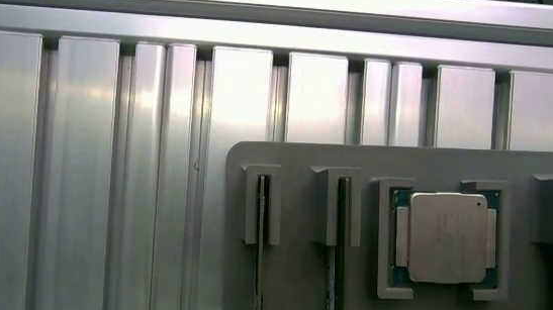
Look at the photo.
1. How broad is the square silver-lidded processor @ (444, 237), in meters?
My estimate is 0.038 m.
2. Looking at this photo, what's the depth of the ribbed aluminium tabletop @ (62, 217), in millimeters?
I'd say 203 mm.
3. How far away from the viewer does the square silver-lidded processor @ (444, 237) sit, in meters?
0.188 m or so.
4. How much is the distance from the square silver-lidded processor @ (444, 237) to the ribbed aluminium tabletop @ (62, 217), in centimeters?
Estimated: 18.8 cm.
